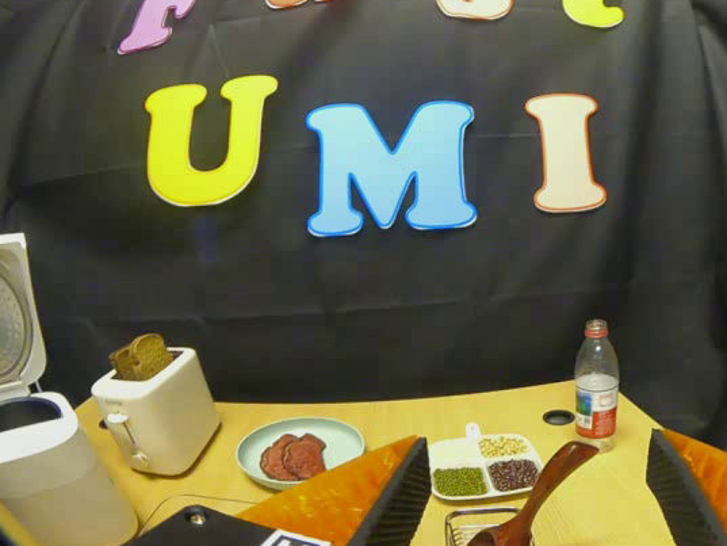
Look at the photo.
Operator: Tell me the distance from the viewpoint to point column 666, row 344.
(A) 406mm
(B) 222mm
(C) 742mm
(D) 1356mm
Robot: (C)
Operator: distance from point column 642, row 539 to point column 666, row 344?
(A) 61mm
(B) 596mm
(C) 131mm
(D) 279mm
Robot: (B)
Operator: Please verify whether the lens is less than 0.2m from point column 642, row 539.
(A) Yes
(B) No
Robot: (B)
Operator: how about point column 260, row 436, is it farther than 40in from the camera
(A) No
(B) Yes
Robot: (A)
